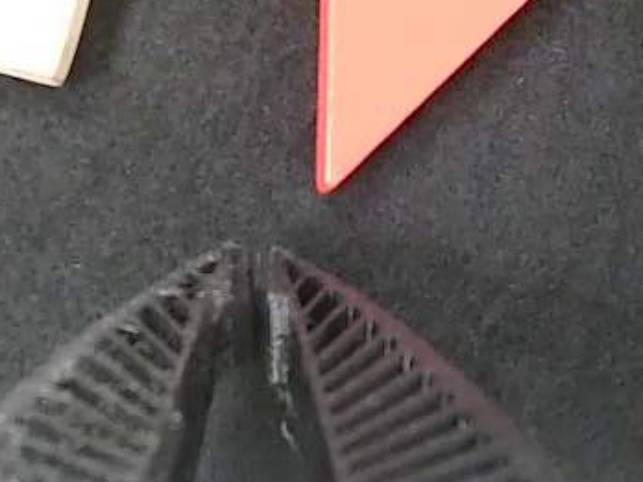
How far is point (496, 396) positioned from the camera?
0.455ft

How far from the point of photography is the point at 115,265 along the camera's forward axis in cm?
13.2

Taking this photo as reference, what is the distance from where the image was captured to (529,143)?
0.452ft

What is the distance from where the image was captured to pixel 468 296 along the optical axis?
0.452 feet

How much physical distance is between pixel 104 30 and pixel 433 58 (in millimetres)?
53

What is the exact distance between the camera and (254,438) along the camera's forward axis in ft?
0.441

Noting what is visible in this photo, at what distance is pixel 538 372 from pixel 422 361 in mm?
45

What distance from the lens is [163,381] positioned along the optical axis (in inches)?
3.79

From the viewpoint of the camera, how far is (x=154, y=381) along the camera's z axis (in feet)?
0.314

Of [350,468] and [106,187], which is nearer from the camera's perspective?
[350,468]

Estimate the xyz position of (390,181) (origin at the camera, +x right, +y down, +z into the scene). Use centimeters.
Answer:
(1.1, -1.0, 13.6)

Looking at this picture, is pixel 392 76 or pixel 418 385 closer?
pixel 418 385

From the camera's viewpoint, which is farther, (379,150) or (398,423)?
(379,150)

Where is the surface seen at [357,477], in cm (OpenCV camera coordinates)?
(0.4, 2.3, 8.7)

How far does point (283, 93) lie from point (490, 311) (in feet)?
0.159

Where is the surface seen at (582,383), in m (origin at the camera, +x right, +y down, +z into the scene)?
(0.042, 0.023, 0.140)

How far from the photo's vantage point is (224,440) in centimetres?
13.4

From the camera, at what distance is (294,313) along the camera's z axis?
0.112m

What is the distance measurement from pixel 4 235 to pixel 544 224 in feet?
0.282

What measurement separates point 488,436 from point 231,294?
0.041 m

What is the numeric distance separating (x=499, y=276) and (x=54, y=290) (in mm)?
71
